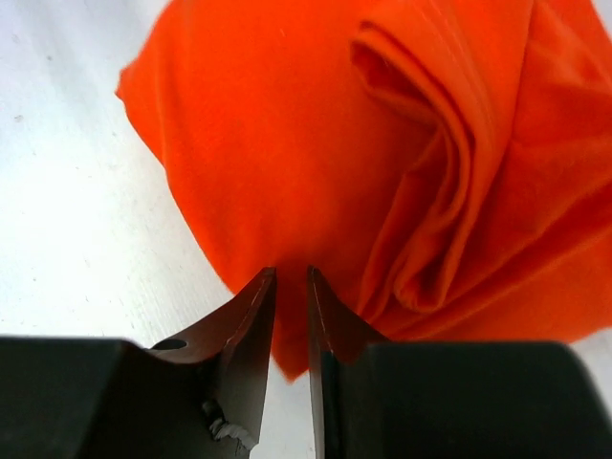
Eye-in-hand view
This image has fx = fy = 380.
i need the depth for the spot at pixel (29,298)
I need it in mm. 250
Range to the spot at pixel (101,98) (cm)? 21.7
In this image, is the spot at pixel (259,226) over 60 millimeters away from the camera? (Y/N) Y.
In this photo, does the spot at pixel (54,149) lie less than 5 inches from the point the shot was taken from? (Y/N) N.
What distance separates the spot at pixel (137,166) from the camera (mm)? 213
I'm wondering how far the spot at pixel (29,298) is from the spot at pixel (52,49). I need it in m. 0.161
